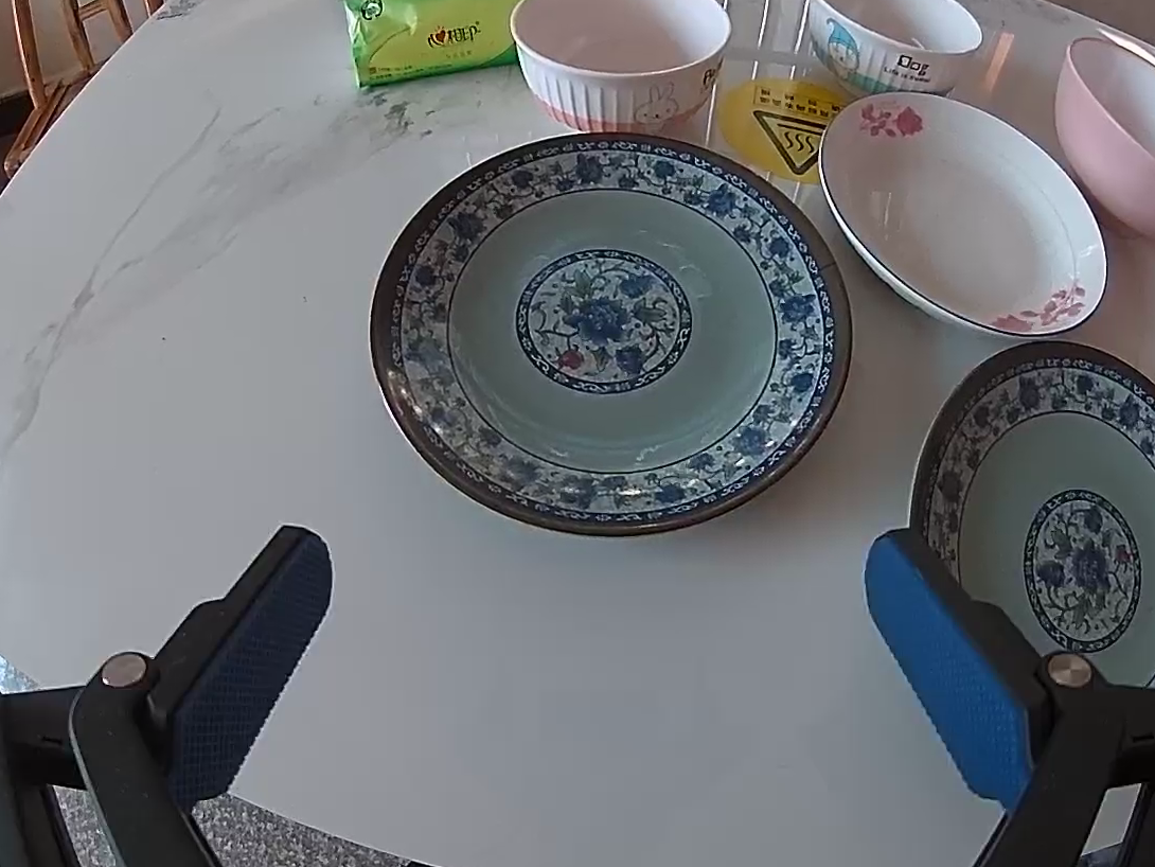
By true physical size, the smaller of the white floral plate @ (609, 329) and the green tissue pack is the green tissue pack.
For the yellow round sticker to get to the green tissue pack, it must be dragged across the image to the left.
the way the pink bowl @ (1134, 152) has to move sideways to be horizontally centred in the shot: left.
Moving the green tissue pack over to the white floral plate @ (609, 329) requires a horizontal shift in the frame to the right.
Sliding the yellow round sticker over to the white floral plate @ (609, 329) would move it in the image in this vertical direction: down.
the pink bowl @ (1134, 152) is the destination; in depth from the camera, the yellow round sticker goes closer
